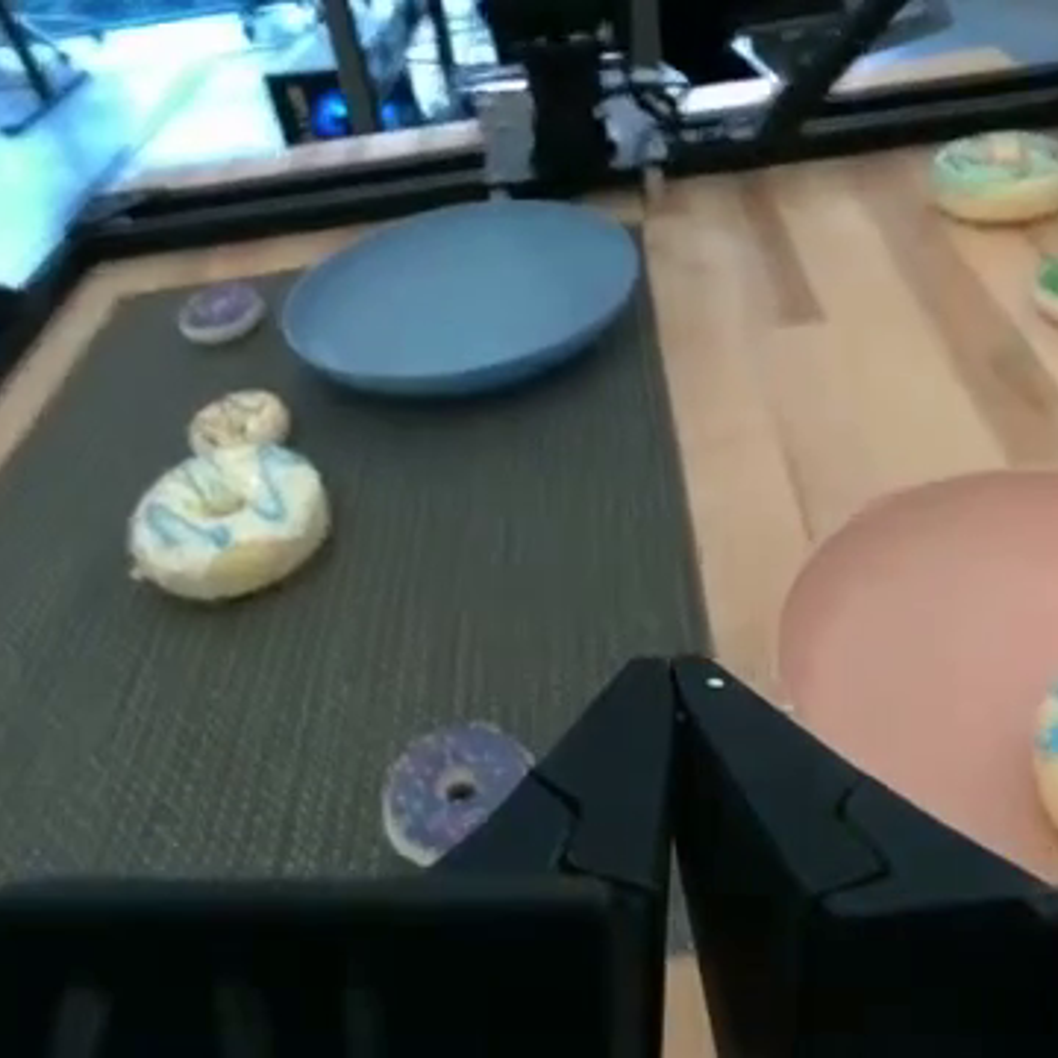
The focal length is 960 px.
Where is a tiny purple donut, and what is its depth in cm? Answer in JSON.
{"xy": [459, 765], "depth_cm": 30.5}
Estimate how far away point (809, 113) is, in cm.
68.0
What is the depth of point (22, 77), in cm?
450.7
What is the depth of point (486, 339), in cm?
54.6
